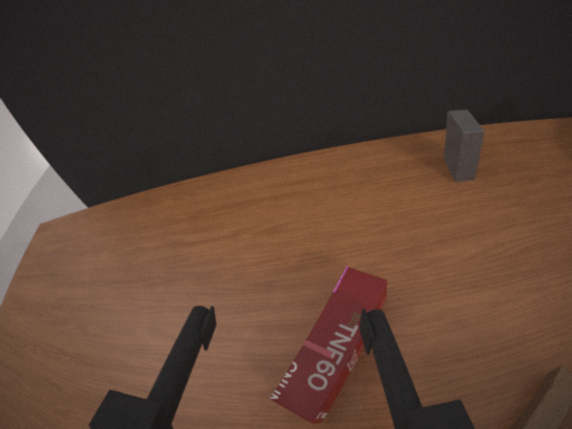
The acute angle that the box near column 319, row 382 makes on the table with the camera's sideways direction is 58 deg.
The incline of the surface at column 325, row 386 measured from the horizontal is 0 deg.
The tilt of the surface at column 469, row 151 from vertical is 0 deg.
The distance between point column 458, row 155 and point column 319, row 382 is 20 cm.
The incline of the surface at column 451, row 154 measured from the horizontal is 90 deg.
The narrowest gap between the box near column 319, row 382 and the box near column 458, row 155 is 12 cm.
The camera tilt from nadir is 44 deg.
